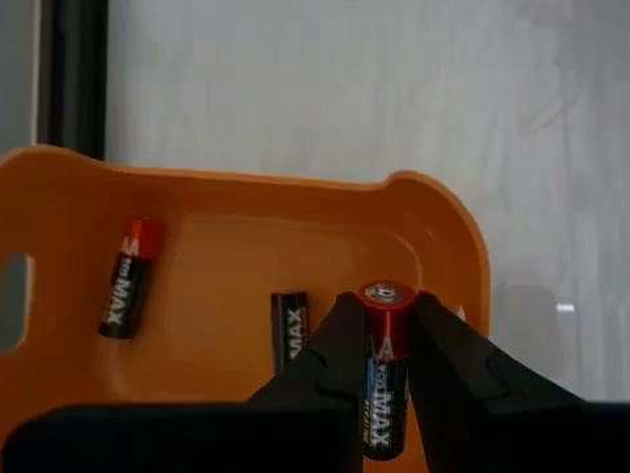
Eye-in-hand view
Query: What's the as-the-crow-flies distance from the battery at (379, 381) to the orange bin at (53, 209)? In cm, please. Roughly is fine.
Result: 12 centimeters.
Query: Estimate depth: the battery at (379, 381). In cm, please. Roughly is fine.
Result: 10 centimeters.
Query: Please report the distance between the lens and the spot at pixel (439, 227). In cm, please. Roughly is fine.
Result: 14 centimeters.
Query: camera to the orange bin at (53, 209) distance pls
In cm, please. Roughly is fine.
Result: 15 centimeters.
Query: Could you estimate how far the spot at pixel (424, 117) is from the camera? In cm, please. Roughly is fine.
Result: 16 centimeters.
